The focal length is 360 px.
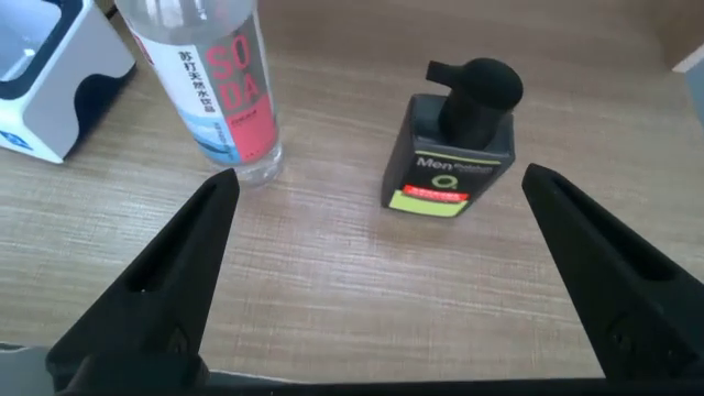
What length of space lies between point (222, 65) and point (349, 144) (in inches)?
5.84

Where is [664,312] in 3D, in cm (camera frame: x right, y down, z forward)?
(6.0, 2.2, 6.7)

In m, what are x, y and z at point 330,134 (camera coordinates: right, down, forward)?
(-0.016, -0.053, 0.308)

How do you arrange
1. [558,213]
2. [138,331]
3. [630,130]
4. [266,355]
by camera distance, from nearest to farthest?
[138,331] → [558,213] → [266,355] → [630,130]

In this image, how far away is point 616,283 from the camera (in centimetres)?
7.7

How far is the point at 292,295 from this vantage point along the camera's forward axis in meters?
0.253

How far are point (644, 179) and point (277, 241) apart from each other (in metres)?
0.335

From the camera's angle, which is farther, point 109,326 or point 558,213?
point 558,213

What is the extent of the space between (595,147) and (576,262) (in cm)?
30.5

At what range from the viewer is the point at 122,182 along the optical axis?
0.881 feet

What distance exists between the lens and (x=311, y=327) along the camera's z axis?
9.69 inches

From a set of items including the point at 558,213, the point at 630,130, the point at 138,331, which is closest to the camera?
the point at 138,331

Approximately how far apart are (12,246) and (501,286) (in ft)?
1.147

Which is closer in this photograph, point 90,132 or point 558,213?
point 558,213

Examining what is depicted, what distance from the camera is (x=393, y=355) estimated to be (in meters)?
0.245

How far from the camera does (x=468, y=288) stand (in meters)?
0.269

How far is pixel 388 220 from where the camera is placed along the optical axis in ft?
0.930

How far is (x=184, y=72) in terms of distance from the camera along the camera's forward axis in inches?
6.74

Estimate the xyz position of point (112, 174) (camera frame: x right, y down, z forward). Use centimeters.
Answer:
(-18.0, -1.7, 27.0)

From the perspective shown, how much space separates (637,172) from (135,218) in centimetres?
43.2

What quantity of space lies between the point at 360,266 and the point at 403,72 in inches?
7.65

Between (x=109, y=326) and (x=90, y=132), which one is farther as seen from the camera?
(x=90, y=132)

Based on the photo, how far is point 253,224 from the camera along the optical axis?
270mm
